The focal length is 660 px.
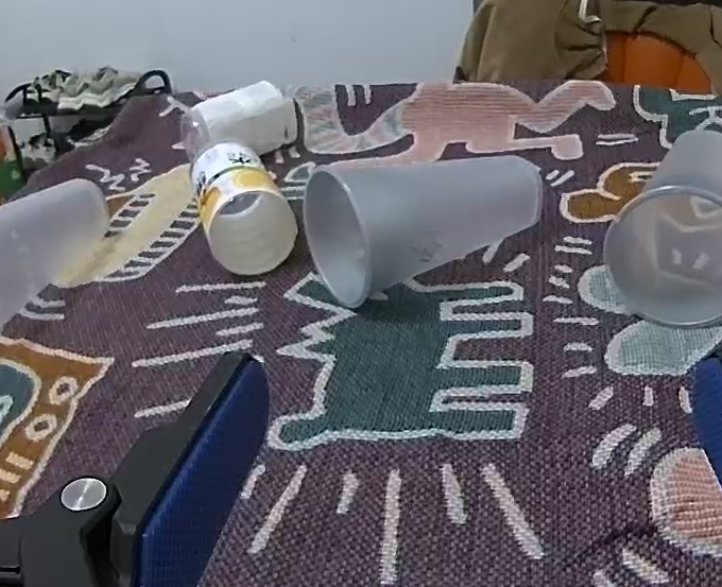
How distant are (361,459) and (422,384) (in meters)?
0.059

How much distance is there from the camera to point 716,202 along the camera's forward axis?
301mm

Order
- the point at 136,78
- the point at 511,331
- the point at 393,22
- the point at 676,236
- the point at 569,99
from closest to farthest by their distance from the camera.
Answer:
the point at 676,236 < the point at 511,331 < the point at 569,99 < the point at 393,22 < the point at 136,78

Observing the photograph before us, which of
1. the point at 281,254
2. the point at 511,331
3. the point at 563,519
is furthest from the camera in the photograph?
the point at 281,254

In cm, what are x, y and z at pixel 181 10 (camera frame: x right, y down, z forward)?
(-61.6, -88.5, 193.2)

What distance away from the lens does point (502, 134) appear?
0.612 m

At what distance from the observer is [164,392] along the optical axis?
1.195ft

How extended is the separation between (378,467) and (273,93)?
41.9 cm

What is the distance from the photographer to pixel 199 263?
1.578 feet

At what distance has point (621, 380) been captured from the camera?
31.8 centimetres

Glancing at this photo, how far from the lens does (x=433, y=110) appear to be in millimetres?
638

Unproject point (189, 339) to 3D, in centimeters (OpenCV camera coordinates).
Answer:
(-10.8, 3.1, 40.4)

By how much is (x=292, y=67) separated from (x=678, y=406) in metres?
1.880

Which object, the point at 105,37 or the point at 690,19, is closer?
the point at 690,19

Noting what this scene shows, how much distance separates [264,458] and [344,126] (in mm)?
426

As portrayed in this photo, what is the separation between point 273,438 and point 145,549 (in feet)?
0.827

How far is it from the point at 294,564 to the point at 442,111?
489mm

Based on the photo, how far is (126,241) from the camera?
52.3 cm

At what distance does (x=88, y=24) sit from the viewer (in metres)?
2.029

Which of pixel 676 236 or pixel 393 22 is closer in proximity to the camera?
pixel 676 236

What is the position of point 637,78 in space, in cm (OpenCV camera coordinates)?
(50.7, -39.3, 108.3)

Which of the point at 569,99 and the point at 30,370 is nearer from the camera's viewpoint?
the point at 30,370

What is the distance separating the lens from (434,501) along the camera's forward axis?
0.280 metres
